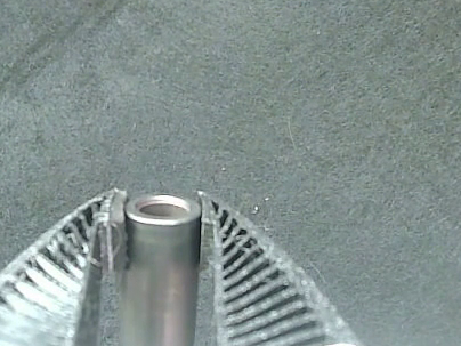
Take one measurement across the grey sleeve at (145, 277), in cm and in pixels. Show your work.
True size ≈ 2.0 cm
Edges: (115, 276), (198, 281)
Size in the image = √((198 − 115)² + (281 − 276)²) = 83 px
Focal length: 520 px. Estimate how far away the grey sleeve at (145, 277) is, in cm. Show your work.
Depth = focal length × true size ÷ size in the image = 520 × 2.0 ÷ 83 = 12.5 cm
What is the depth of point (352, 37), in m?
0.200
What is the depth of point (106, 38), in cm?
22.2
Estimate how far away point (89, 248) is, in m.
0.109
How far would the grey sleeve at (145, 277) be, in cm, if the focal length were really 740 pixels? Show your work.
Depth = focal length × true size ÷ size in the image = 740 × 2.0 ÷ 83 = 17.8 cm
